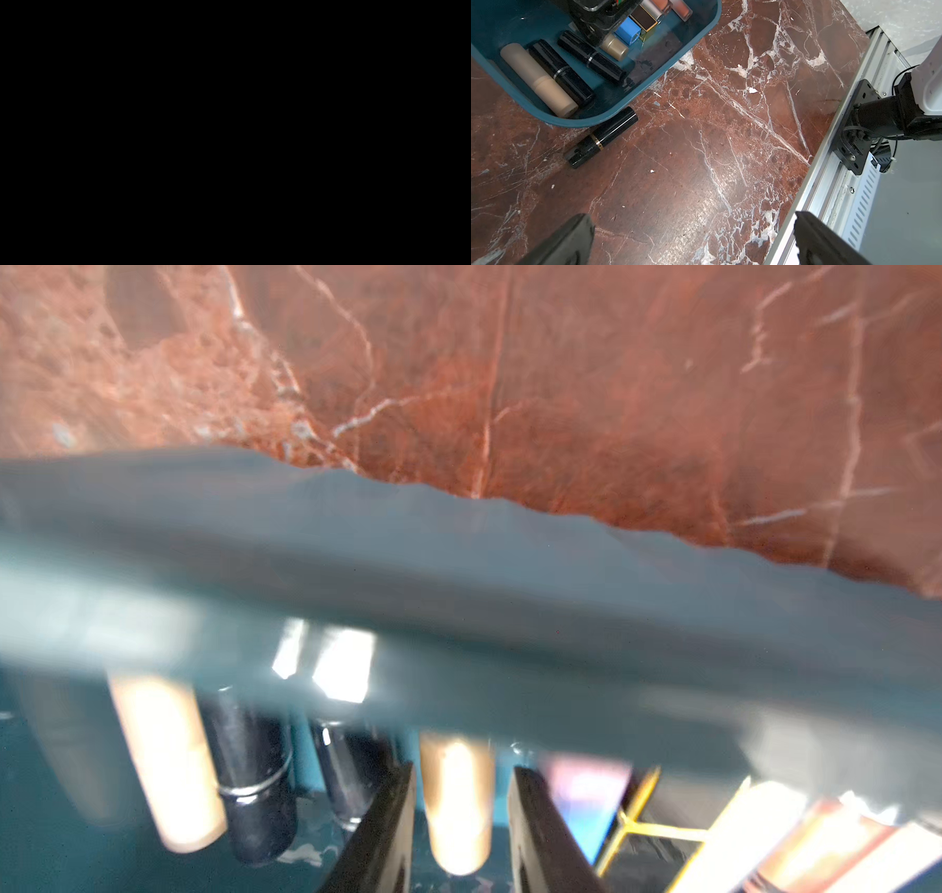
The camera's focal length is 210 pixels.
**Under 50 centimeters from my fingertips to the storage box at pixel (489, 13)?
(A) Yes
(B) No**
(A) Yes

